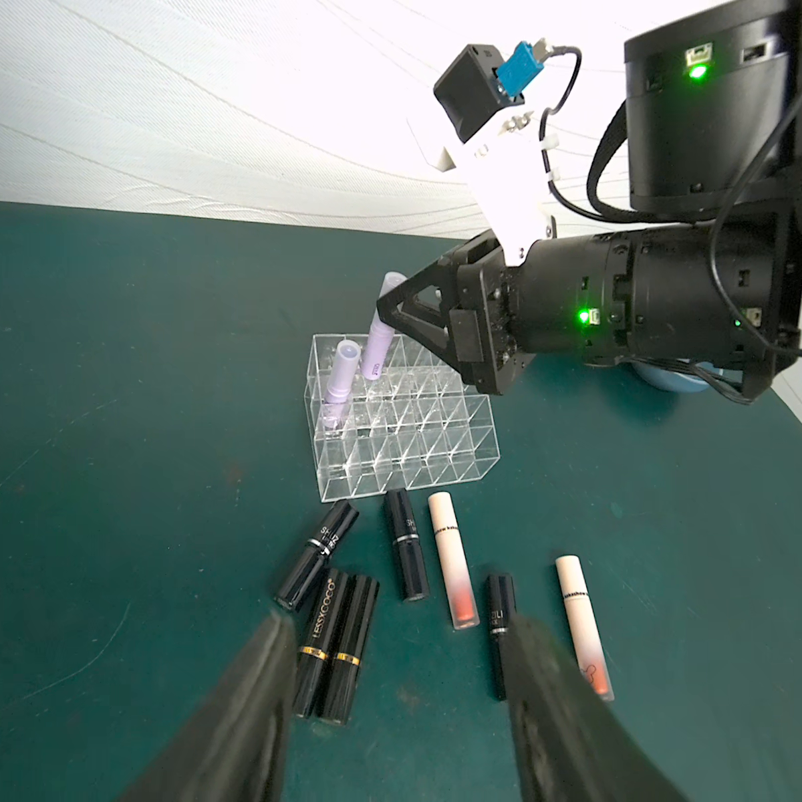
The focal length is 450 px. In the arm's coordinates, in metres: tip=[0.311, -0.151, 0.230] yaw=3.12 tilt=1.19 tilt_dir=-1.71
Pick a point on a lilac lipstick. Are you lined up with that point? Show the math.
Lilac lipstick: at (377, 343)
Where the gripper would land if lowered straight down: (291, 739)
Gap right in the image ≈ 0.015 m
Gap up in the image ≈ 0.188 m
Image right, in the arm's axes = (cos(yaw), sin(yaw)) = (cos(3.12), sin(3.12)) = (-1.000, 0.022)
Image up, in the arm's axes = (-sin(yaw), cos(yaw)) = (-0.022, -1.000)
Move = gap right × image right + gap up × image up = 0.015 × (-1.000, 0.022) + 0.188 × (-0.022, -1.000) = (-0.019, -0.188) m
Goal = tip + move = (0.311, -0.151) + (-0.019, -0.188) = (0.292, -0.339) m
Length of the move = √((-0.019)² + (-0.188)²) = 0.189 m
Lined up (within 0.02 m)? 0.189 ≥ 0.02, so no
